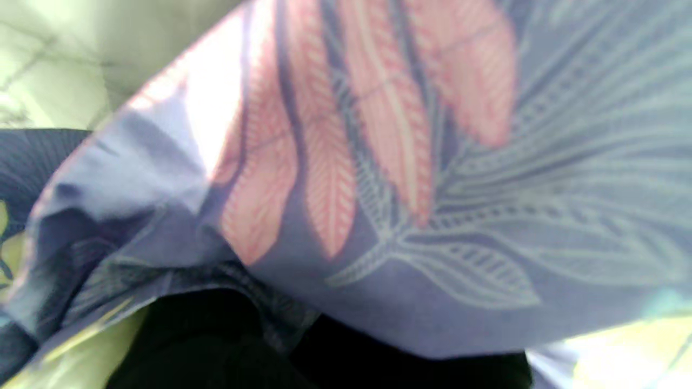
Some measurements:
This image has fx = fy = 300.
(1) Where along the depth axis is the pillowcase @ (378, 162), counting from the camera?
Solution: approximately 6.9 cm
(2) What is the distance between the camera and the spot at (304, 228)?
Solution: approximately 7.0 cm
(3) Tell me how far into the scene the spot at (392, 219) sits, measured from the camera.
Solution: approximately 6.9 cm
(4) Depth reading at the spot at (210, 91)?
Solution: approximately 7.1 cm
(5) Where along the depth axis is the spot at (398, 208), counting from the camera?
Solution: approximately 6.9 cm
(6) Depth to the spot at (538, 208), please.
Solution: approximately 6.6 cm
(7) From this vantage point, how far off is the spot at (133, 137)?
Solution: approximately 7.0 cm
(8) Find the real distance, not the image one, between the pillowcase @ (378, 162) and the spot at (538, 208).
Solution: approximately 3.7 cm
